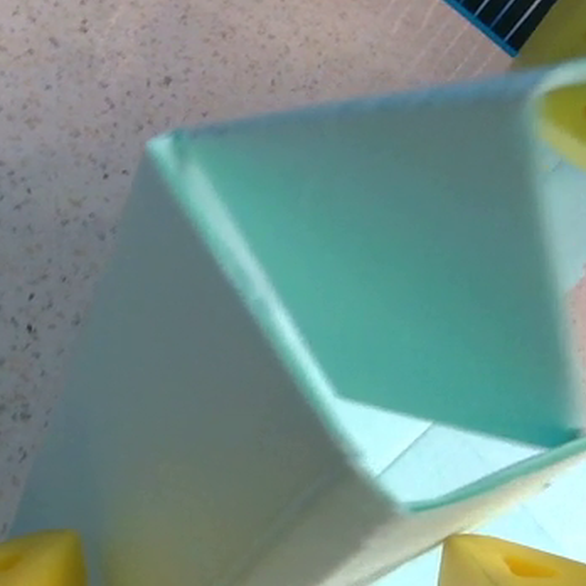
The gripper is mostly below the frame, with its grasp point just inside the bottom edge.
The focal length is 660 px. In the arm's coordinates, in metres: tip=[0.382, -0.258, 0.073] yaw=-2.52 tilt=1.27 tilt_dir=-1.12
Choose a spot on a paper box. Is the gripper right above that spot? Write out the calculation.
Paper box: pixel (219, 479)
Going straight down, the gripper lands at: (261, 566)
Error right in the image: about -0.018 m
Error up in the image: about -0.005 m (measured in the arm's xy plane; from this camera angle, the point appears above the landing spot)
Image right, in the arm's axes = (cos(yaw), sin(yaw)) = (cos(-2.52), sin(-2.52)) = (-0.813, -0.582)
Image up, in the arm's axes = (-sin(yaw), cos(yaw)) = (0.582, -0.813)
Move = error right * image right + error up * image up = -0.018 * (-0.813, -0.582) + (-0.005) * (0.582, -0.813) = (0.012, 0.015) m
Target = tip + move = (0.382, -0.258) + (0.012, 0.015) = (0.394, -0.243) m
Length of the move = sqrt(0.012^2 + 0.015^2) = 0.019 m
Lined up (within 0.02 m)? 0.019 < 0.02, so yes
